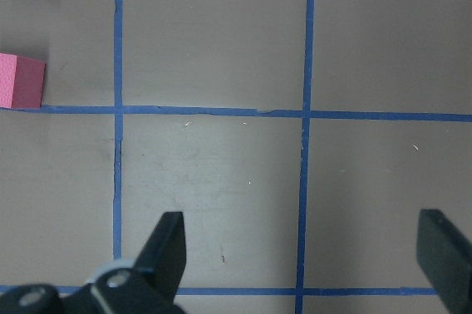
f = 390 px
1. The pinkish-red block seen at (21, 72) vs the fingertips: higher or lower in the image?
higher
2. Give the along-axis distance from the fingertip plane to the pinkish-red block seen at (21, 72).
~0.288 metres
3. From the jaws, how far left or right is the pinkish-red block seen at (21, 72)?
0.304 metres to the left
